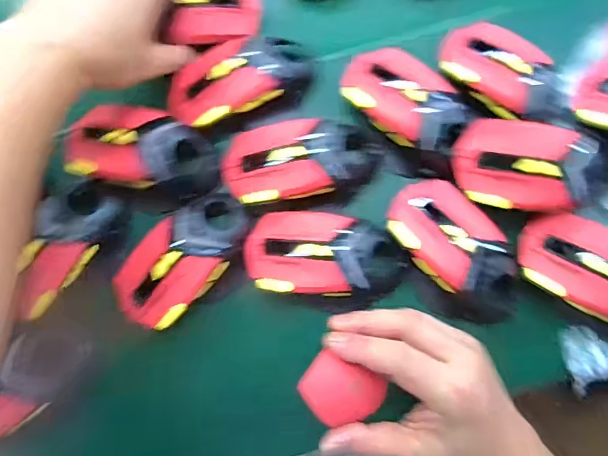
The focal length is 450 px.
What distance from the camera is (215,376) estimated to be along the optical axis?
0.390 m

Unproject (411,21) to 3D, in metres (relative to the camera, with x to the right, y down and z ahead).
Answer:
(0.102, -0.195, 0.419)

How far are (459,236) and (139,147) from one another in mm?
245

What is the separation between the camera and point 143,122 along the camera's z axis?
345mm

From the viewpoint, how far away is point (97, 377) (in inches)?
14.16

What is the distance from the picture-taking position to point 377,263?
0.331 meters

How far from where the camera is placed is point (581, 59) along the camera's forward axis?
1.181 feet

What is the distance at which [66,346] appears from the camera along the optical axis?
1.160ft

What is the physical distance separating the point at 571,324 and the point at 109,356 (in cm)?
35.9

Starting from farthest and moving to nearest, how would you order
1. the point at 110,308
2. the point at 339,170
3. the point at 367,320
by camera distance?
the point at 110,308, the point at 339,170, the point at 367,320

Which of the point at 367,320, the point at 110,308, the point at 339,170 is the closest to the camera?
the point at 367,320

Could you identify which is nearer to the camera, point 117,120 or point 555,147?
point 555,147

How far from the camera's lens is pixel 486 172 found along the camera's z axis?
0.329m

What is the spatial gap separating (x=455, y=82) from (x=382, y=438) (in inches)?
10.49

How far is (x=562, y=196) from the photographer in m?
0.308

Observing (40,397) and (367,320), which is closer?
(367,320)

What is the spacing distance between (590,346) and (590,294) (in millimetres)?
44

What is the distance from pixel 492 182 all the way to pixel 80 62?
294 millimetres

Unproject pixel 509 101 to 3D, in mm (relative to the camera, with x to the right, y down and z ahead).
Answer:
(157, -96, 338)

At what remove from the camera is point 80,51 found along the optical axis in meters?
0.292

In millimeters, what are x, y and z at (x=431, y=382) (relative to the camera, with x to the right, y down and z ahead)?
(77, 93, 272)

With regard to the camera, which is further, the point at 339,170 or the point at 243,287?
the point at 243,287

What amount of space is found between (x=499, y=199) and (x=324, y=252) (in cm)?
13.4
